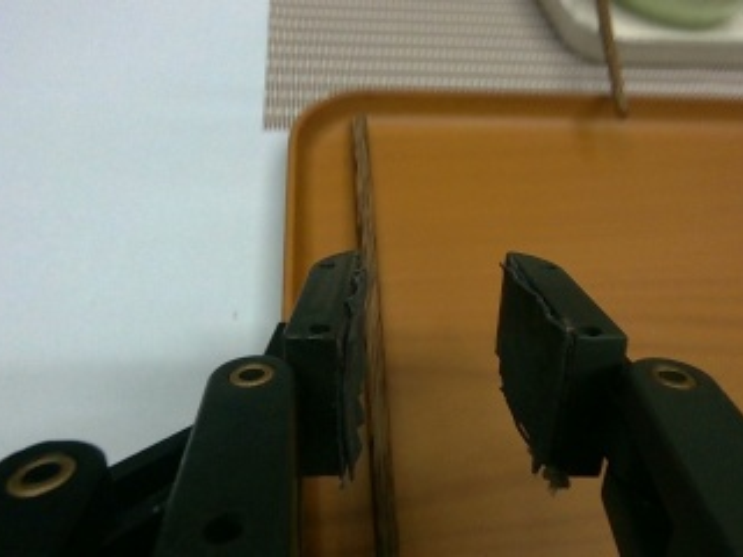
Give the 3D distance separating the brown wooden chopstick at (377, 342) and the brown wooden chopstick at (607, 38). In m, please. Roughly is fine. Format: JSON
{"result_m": 0.19}
